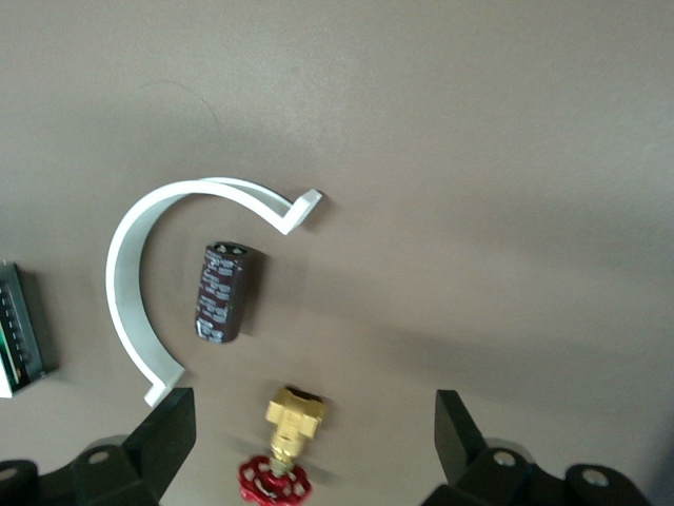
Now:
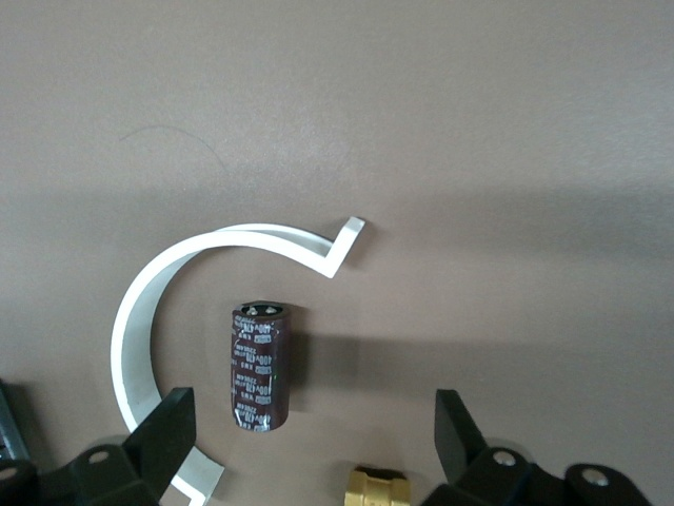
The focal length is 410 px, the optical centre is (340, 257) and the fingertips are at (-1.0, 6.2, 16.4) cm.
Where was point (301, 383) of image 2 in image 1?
[251, 312]
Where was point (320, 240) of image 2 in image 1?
[284, 202]
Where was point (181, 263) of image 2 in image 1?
[173, 200]
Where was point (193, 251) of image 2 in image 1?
[183, 192]
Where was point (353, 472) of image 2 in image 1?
[281, 389]
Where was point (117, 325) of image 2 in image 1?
[115, 238]
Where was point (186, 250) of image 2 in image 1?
[178, 191]
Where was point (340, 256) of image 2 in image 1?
[295, 220]
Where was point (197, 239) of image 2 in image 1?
[188, 184]
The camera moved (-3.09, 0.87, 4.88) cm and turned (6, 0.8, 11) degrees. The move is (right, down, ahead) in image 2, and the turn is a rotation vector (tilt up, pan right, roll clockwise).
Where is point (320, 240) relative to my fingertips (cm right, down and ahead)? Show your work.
Same point in image 1: (284, 202)
Lens distortion: small
Without the rotation = (284, 202) rotated by (-6, -0.8, -11) degrees = (273, 257)
Shift in x = 273 - 320 = -47 px
Pixels from centre = 273 - 340 = -67 px
Depth = (focal length * move right - pixels from centre * move ahead) / shift = (410 * (-3.09) - (-67) * 4.88) / (-47) = (-1266.9 - (-326.96)) / (-47) = -939.94 / (-47) = 20.0 cm
Right of the camera = (x - centre x) * depth / focal length = (320 - 340) * 20.0 / 410 = -1.0 cm
Down from the camera = (y - centre y) * depth / focal length = (240 - 257) * 20.0 / 410 = -0.8 cm
Offset = (right, down, depth) - fingertips = (-1.0, -0.8, 20.0) - (-1.0, 6.2, 16.4) = (0.0, -7.0, 3.6) cm
Between the fingers? no
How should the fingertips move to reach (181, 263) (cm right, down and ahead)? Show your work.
Same point in image 1: (173, 200)
Lens distortion: small
Without the rotation = (173, 200) rotated by (-6, -0.8, -11) degrees = (163, 276)
Shift in x = 163 - 181 = -18 px
Pixels from centre = 163 - 340 = -177 px
Depth = (focal length * move right - pixels from centre * move ahead) / shift = (410 * (-3.09) - (-177) * 4.88) / (-18) = (-1266.9 - (-863.76)) / (-18) = -403.14 / (-18) = 22.4 cm
Right of the camera = (x - centre x) * depth / focal length = (181 - 340) * 22.4 / 410 = -8.7 cm
Down from the camera = (y - centre y) * depth / focal length = (263 - 257) * 22.4 / 410 = 0.3 cm
Offset = (right, down, depth) - fingertips = (-8.7, 0.3, 22.4) - (-1.0, 6.2, 16.4) = (-7.7, -5.9, 6.0) cm
Between the fingers? no
